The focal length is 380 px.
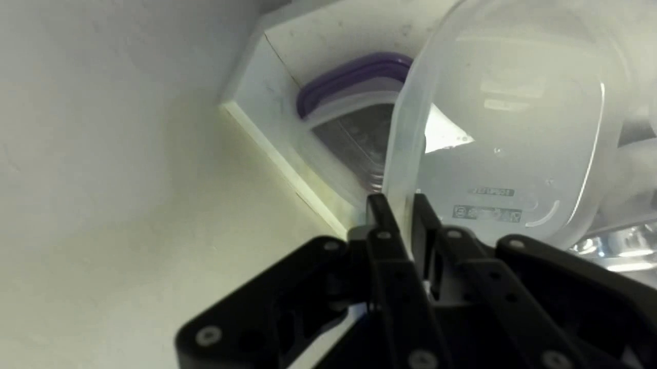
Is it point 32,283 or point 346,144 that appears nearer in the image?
point 32,283

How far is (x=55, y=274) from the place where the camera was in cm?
21.9

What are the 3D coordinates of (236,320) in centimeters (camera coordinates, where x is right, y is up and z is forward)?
(-2.2, -3.2, 8.9)

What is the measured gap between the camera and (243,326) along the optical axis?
0.087 m

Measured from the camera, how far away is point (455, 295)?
0.365 ft

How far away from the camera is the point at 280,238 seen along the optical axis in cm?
40.0

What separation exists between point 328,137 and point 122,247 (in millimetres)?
264

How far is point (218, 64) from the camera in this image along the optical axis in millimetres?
358

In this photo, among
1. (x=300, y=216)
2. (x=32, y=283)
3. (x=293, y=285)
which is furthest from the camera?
(x=300, y=216)

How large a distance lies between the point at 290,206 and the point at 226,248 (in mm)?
105

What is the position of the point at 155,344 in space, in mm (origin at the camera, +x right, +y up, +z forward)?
(-124, -112, 266)

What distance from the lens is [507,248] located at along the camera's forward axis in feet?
0.394

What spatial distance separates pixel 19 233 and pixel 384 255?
20.8cm

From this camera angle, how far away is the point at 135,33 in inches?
11.17

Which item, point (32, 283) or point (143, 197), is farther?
point (143, 197)

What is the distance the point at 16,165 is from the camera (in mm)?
209

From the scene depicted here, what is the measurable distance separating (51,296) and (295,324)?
0.622ft

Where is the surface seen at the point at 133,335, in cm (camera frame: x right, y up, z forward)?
(-13.3, -10.1, 25.4)

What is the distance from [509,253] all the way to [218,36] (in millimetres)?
339

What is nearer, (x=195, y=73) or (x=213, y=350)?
(x=213, y=350)

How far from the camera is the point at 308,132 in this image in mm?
438

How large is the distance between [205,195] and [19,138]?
134 millimetres

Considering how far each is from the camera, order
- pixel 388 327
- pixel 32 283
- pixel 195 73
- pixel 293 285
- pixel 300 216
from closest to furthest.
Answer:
pixel 388 327
pixel 293 285
pixel 32 283
pixel 195 73
pixel 300 216
